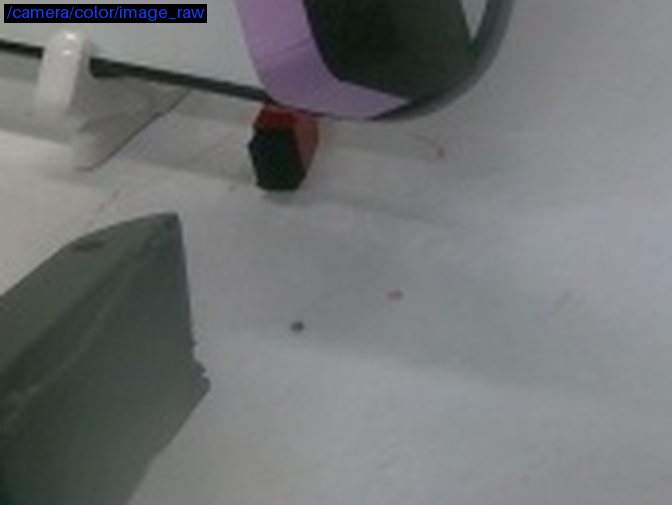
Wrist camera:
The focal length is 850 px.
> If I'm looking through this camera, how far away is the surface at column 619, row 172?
I'd say 20.3cm.
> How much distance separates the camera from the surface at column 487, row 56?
Depth: 18.2cm.
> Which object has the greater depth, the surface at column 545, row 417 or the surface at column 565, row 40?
The more distant is the surface at column 565, row 40.
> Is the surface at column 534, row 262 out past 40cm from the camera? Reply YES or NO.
NO
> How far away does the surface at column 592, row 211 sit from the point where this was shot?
Maybe 19.5cm.
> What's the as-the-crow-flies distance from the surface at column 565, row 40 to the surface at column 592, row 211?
They're about 7.8cm apart.
